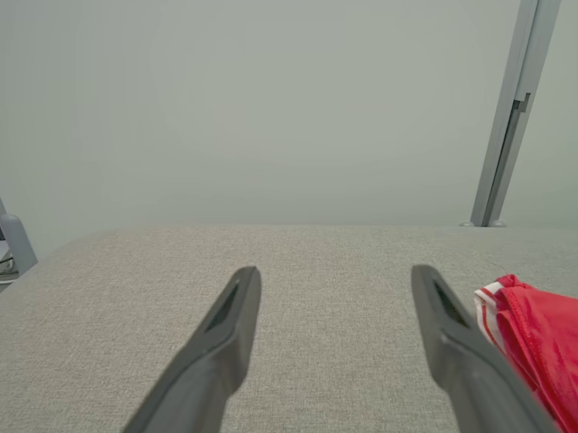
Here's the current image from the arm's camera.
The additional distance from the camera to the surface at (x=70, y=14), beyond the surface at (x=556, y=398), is 50.5 centimetres.
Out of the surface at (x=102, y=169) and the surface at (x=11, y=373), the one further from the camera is the surface at (x=102, y=169).
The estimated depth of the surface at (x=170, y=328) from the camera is 31.8 centimetres.
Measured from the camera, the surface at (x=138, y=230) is 51.4 centimetres away.
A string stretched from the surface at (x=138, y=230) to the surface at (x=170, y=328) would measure 22.9 centimetres.
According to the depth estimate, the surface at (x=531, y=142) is 70.2 centimetres from the camera.
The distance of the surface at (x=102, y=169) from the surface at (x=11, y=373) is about 58.5 centimetres.
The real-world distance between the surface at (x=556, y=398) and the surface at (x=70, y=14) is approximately 85.3 centimetres.
